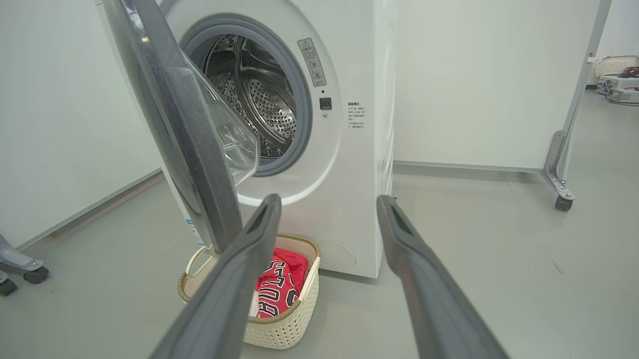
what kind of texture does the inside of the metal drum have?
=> perforated with small holes
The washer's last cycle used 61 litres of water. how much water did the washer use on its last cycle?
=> It used 61 litres of water.
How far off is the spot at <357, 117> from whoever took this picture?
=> about 44.1 centimetres
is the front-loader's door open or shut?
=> wide open
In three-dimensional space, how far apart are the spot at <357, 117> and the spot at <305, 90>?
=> about 11.5 centimetres
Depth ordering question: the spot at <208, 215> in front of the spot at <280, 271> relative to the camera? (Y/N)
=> Y
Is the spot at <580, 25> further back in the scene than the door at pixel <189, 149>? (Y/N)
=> Y
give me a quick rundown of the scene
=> A white front-loading washing machine stands on a grey floor with white panels around it. A light-coloured basket holding red clothing sits on the floor in front of it. Two dark gripper fingers reach in from the bottom of the frame, and more baskets are visible in the background at the far right.
